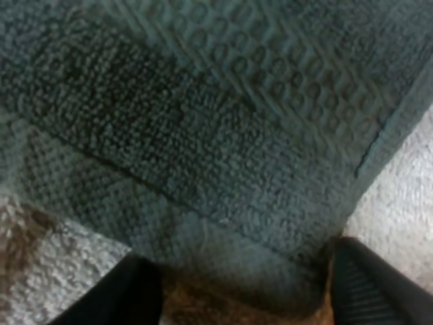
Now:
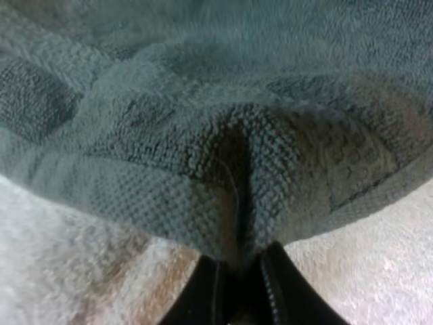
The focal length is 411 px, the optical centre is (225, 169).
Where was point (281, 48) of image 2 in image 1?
out of view
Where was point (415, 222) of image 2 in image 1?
out of view
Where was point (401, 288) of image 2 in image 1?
out of view
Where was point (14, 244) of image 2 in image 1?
out of view
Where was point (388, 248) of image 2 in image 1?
out of view
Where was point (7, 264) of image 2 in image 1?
out of view
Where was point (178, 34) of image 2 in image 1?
out of view
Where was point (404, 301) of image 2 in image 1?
out of view
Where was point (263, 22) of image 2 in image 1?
out of view
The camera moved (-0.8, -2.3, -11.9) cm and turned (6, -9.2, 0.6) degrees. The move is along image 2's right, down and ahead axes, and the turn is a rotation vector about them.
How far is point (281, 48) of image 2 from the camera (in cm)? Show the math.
Same point in image 1: out of view, so can't triangulate
Estimated depth ≈ 19.7 cm
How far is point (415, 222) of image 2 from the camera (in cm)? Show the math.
Same point in image 1: out of view, so can't triangulate
Estimated depth ≈ 22.2 cm
